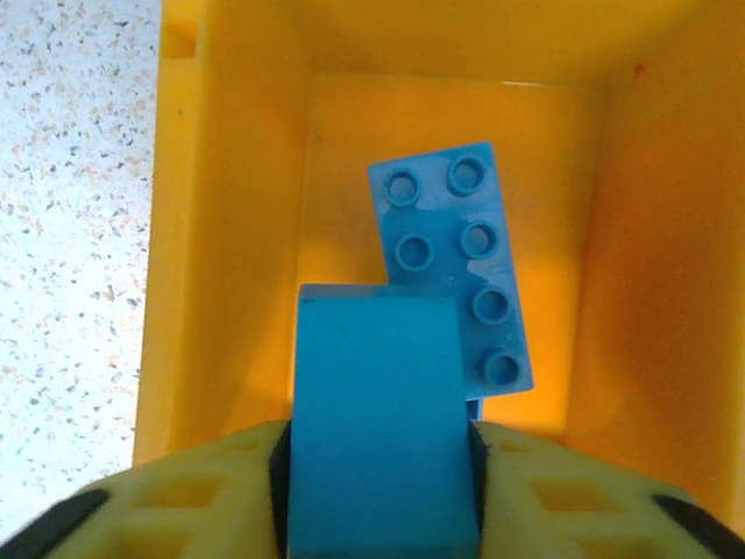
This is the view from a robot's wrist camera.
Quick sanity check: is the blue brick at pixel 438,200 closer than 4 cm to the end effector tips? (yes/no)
no
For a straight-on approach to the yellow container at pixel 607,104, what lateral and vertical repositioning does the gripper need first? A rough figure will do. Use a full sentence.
Lining the jaws up with the yellow container at pixel 607,104 requires a translation of 7 cm to the right and 6 cm up.
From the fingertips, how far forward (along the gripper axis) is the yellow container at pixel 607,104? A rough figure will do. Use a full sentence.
The along-axis distance from the fingertips to the yellow container at pixel 607,104 works out to 9 cm.
